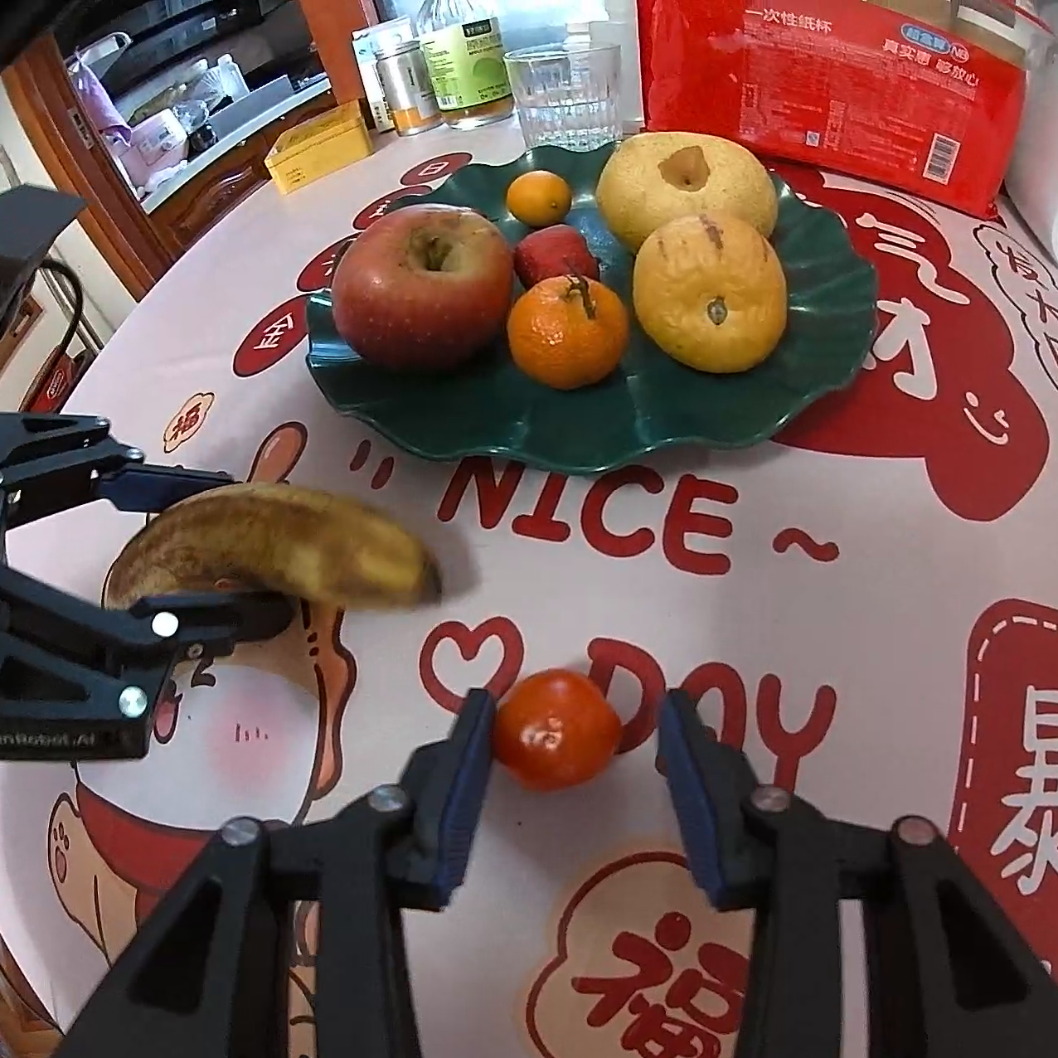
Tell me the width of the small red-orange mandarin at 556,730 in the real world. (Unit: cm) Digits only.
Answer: 2.9
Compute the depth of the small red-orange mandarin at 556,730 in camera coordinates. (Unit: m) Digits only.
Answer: 0.107
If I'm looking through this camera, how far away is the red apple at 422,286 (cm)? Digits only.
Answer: 13.4
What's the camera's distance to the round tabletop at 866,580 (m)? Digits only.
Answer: 0.135
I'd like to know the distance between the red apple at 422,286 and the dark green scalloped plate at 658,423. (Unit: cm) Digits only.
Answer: 8.5
